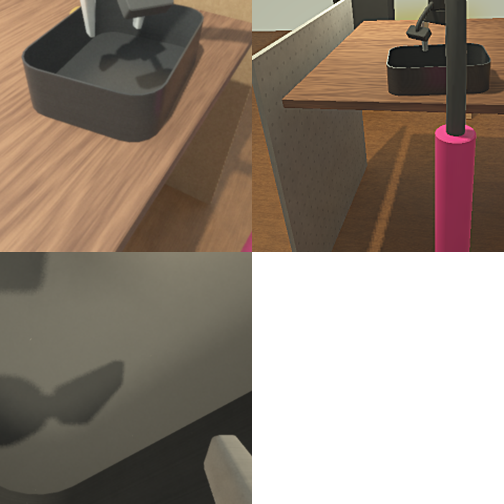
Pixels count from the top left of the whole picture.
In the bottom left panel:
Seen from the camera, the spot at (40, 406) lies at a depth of 19.2 cm.
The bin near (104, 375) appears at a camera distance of 18.3 cm.
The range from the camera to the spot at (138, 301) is 15.9 cm.
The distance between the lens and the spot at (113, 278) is 15.1 cm.
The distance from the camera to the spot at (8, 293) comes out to 14.9 cm.
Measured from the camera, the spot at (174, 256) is 14.8 cm away.
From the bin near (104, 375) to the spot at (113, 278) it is 5.8 cm.
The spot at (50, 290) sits 15.1 cm from the camera.
